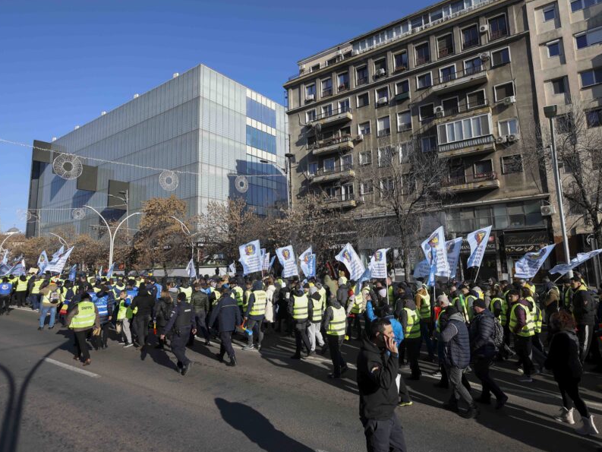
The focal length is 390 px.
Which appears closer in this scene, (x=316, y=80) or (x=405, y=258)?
(x=405, y=258)

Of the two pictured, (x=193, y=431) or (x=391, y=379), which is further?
(x=193, y=431)

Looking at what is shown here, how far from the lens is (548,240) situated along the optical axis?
85.6 ft

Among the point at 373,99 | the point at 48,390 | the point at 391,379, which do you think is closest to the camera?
the point at 391,379

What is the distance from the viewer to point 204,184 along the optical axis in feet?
170

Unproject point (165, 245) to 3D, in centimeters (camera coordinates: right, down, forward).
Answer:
(-1330, 191, 3988)

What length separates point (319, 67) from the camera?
43008 mm

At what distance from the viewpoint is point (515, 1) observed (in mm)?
28674

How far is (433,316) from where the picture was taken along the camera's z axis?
358 inches

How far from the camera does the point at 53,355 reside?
1046cm

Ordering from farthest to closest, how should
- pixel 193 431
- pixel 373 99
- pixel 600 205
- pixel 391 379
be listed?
pixel 373 99 > pixel 600 205 > pixel 193 431 > pixel 391 379

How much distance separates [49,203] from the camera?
78.5 meters

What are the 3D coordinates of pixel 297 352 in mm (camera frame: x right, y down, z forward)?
(-52, 3154, 9851)

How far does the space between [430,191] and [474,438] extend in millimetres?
24557

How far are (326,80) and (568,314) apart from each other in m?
39.2

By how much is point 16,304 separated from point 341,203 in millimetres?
23209

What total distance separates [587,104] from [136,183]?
55542mm

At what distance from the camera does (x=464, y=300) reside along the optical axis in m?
9.44

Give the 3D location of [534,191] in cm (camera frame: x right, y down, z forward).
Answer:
(1685, -253, 2690)

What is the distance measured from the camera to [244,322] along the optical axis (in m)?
11.9

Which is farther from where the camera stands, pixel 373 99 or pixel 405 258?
pixel 373 99

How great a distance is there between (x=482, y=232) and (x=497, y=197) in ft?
55.0

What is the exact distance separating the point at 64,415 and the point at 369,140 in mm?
33204
